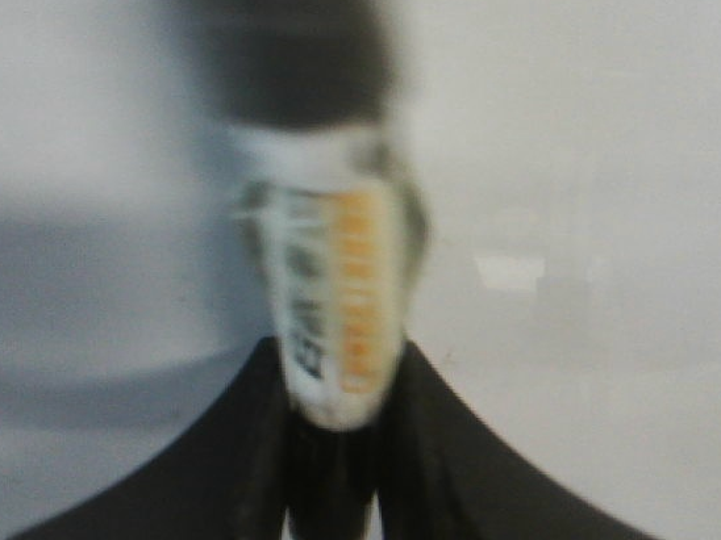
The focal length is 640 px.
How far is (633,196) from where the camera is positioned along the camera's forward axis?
12.9cm

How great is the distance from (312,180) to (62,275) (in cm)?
5.3

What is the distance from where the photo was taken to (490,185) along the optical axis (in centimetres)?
12.5

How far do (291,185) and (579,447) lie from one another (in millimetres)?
100

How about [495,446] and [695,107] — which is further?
[695,107]

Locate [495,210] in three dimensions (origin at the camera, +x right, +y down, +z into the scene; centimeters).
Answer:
(2.6, -1.2, 12.7)

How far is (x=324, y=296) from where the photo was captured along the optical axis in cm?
9.6

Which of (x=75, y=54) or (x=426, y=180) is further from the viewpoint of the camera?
(x=426, y=180)

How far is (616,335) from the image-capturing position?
142 millimetres

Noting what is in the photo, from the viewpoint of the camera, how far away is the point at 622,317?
5.54 inches

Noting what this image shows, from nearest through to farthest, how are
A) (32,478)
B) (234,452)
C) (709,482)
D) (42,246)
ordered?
(234,452), (42,246), (32,478), (709,482)

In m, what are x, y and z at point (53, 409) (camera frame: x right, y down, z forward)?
(-0.061, 0.028, 0.129)

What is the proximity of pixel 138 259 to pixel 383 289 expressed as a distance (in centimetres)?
4.2

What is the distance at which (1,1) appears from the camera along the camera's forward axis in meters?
0.09

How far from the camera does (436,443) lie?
3.40 inches

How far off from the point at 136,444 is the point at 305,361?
55 mm

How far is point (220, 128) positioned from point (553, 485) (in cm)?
6.9

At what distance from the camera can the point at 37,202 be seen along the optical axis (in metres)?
0.11

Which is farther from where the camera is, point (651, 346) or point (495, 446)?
point (651, 346)

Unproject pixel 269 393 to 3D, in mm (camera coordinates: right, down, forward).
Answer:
(-14, 18, 97)

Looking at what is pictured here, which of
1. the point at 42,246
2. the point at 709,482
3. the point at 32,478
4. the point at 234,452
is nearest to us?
the point at 234,452

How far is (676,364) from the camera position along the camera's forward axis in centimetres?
14.8

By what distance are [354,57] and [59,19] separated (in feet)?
0.15
